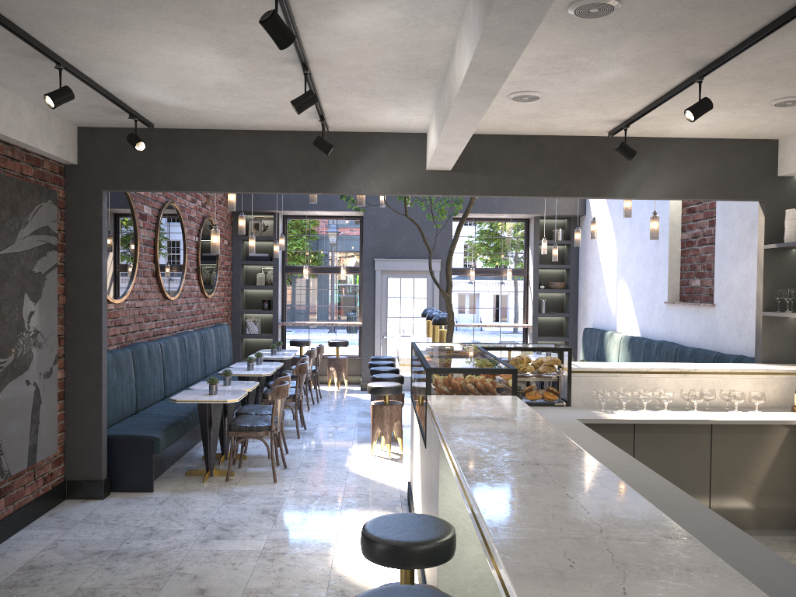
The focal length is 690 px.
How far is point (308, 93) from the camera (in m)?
3.849
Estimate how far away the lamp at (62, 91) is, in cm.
385.0
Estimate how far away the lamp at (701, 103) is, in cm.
395.4
